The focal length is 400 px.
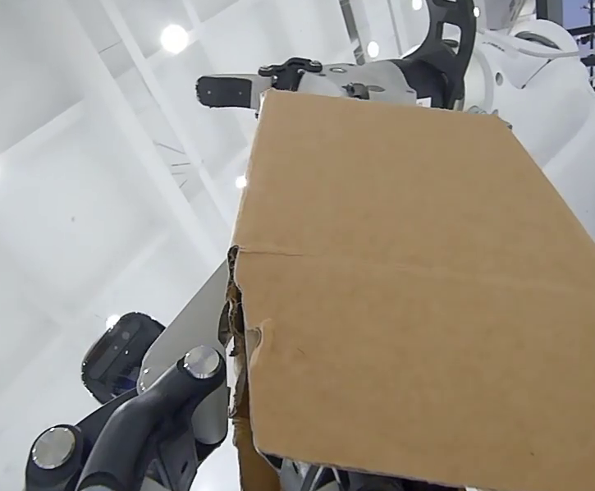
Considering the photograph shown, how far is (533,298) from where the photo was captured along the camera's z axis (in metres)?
0.083

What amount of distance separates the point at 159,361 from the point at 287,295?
3.8cm

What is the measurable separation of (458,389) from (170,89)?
426.5 centimetres

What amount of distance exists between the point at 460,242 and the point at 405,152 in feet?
0.120

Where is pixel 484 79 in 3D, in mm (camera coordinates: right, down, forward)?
(128, -115, 282)

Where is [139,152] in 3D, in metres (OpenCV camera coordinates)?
(-1.550, -0.876, 3.638)

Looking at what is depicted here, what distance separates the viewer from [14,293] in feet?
10.785

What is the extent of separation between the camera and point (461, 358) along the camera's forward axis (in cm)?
7.2

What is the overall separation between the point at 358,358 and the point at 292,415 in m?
0.015

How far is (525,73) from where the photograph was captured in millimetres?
299

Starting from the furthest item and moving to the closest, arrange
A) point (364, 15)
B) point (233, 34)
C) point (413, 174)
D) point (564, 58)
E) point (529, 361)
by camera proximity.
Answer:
point (364, 15), point (233, 34), point (564, 58), point (413, 174), point (529, 361)

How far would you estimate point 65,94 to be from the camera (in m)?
3.217

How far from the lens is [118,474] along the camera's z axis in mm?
60

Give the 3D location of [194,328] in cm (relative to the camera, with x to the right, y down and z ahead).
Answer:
(-2.7, 2.1, 9.7)

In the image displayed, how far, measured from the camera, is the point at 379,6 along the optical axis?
209.72 inches

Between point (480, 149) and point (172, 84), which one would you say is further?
point (172, 84)

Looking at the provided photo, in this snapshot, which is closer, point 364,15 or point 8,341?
point 8,341

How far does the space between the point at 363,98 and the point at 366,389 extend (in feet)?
0.666

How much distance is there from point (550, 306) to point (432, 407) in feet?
0.118

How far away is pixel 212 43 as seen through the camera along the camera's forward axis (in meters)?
4.001

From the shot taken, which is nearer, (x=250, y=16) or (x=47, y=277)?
(x=47, y=277)

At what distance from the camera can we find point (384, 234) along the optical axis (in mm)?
91

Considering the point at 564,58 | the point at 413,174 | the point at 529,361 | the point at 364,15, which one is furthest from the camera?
the point at 364,15
